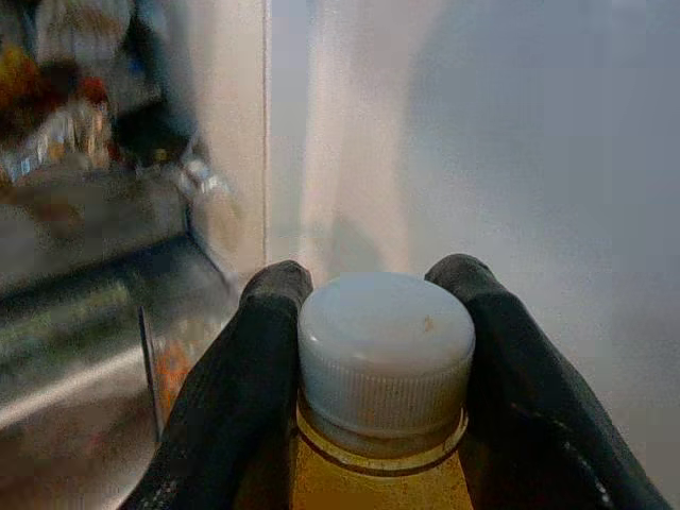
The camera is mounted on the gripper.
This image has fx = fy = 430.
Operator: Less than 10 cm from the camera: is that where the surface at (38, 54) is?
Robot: no
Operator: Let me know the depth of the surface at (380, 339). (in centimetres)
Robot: 6.4 cm
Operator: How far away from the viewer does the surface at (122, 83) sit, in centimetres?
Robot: 38.8 cm
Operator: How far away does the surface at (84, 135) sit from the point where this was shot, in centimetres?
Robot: 36.9 cm
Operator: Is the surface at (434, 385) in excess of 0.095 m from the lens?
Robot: no
